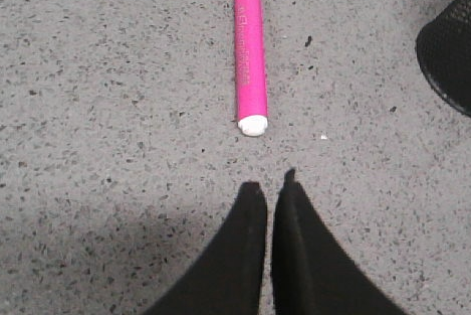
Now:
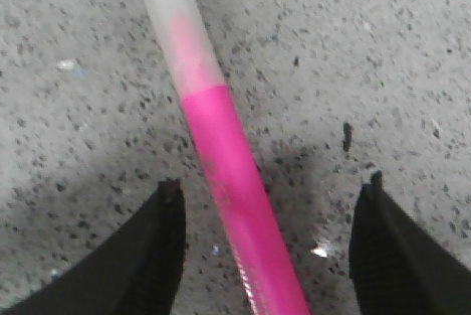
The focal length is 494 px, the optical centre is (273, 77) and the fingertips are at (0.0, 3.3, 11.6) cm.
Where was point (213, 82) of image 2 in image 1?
out of view
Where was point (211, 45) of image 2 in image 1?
out of view
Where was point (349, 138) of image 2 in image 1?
[309, 42]
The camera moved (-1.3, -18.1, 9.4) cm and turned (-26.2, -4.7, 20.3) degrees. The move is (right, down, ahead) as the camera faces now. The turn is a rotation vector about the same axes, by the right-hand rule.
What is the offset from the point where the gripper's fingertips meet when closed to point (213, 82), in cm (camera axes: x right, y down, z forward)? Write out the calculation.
In image 1: out of view, so can't triangulate
Depth by eye ≈ 15.2 cm
Right of the camera = (x - centre x) * depth / focal length = (213 - 273) * 15.2 / 494 = -1.8 cm
Down from the camera = (y - centre y) * depth / focal length = (82 - 77) * 15.2 / 494 = 0.2 cm
Offset = (right, down, depth) - fingertips = (-1.8, 0.2, 15.2) - (0.0, 3.3, 11.6) = (-1.8, -3.1, 3.6) cm
Would closing now pinch that exact spot? no
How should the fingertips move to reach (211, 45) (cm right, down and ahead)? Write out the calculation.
In image 1: out of view, so can't triangulate
Depth by eye ≈ 15.9 cm
Right of the camera = (x - centre x) * depth / focal length = (211 - 273) * 15.9 / 494 = -2.0 cm
Down from the camera = (y - centre y) * depth / focal length = (45 - 77) * 15.9 / 494 = -1.0 cm
Offset = (right, down, depth) - fingertips = (-2.0, -1.0, 15.9) - (0.0, 3.3, 11.6) = (-2.0, -4.3, 4.3) cm
Would closing now pinch that exact spot? no
